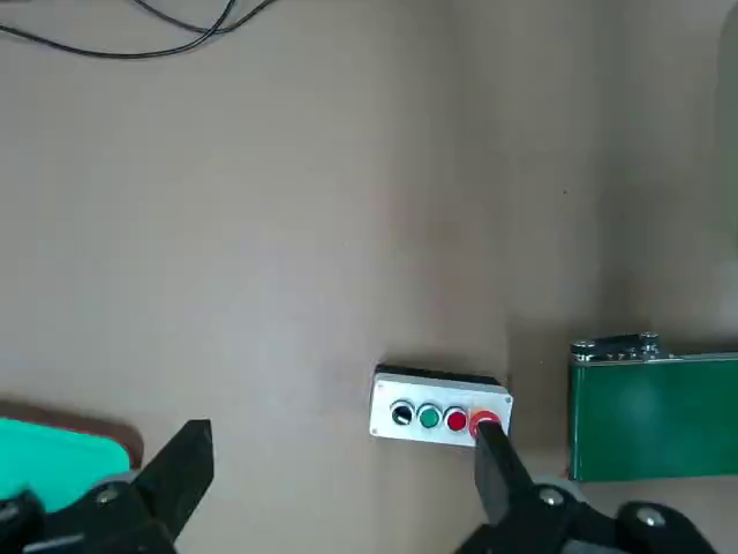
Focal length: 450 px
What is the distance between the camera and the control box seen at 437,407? 0.539 m
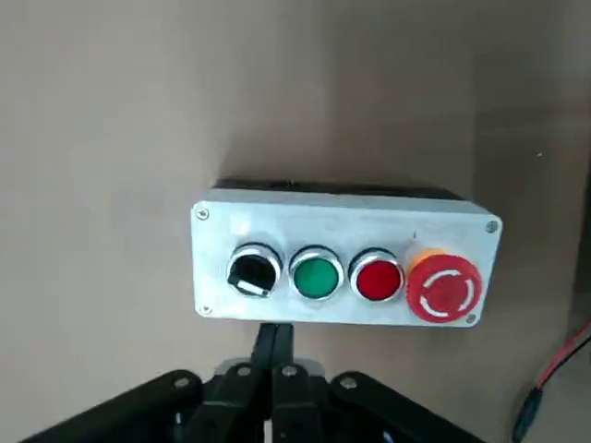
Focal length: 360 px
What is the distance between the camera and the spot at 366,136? 0.243 m
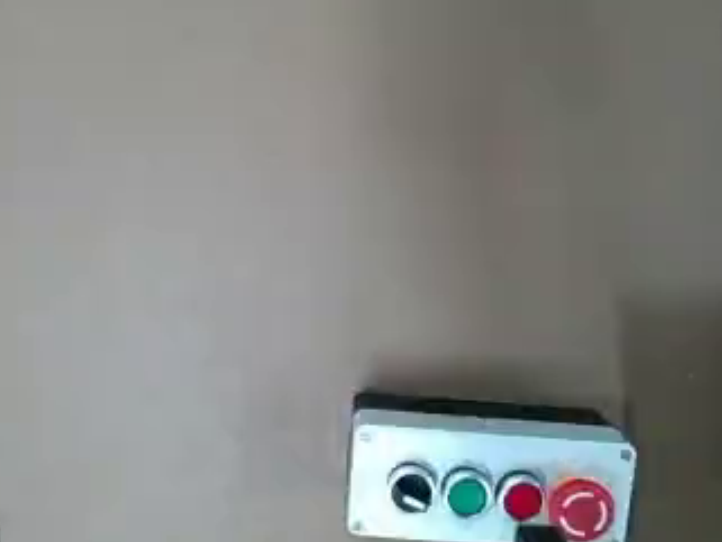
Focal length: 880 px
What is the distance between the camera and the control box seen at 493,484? 0.532 m
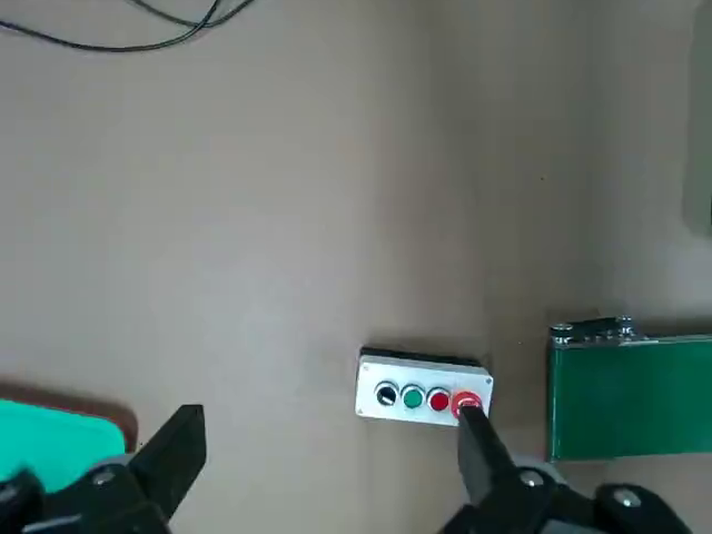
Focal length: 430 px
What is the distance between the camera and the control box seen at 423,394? 0.538 m
